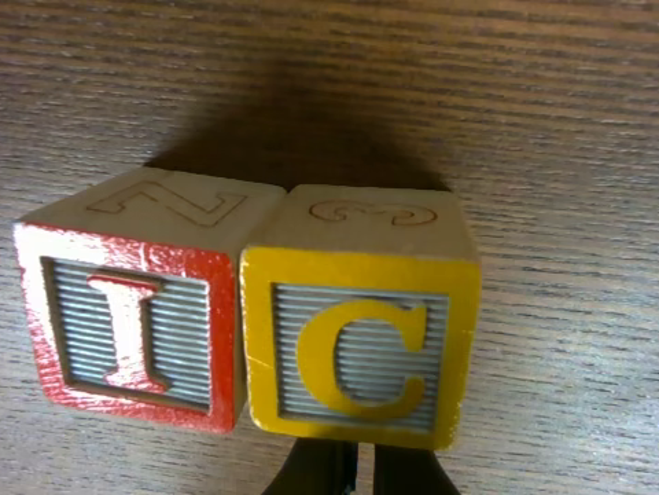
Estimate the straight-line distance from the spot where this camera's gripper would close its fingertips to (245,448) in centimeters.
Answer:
3.3

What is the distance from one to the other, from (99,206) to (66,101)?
0.101 ft

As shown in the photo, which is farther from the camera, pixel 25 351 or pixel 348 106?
pixel 25 351

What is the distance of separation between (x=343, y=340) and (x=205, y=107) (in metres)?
0.048

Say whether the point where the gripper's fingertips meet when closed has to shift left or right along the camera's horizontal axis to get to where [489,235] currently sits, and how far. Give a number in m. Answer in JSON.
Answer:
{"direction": "right", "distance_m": 0.025}

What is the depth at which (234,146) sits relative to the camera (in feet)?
0.267

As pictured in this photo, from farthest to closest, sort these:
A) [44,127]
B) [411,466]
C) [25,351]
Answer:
[25,351]
[44,127]
[411,466]

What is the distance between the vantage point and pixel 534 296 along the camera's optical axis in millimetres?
83

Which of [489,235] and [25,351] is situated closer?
[489,235]

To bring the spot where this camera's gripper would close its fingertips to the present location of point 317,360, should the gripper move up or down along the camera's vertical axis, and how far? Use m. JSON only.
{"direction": "up", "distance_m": 0.019}

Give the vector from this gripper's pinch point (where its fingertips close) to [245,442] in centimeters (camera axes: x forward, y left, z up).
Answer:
(1.5, 2.4, -1.4)

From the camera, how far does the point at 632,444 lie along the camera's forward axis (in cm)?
9.3

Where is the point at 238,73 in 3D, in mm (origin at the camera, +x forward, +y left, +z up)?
(76, 15, 29)

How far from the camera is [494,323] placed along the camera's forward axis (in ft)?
0.284

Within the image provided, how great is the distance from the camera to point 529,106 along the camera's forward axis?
7.1 centimetres

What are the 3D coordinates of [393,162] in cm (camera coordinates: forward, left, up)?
(7.8, -1.1, 1.5)

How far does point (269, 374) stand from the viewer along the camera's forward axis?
0.062 metres

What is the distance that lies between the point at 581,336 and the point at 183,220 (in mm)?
76

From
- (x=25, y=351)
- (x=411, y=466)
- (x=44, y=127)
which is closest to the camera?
(x=411, y=466)

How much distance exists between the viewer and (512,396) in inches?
3.65

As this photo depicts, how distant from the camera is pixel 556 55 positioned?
67mm

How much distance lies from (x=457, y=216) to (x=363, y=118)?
0.078 ft

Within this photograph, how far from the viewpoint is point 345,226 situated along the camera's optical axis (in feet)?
0.206

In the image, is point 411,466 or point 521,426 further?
point 521,426

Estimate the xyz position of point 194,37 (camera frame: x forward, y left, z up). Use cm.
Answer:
(7.5, 2.2, 3.5)

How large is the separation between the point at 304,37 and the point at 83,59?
40 mm
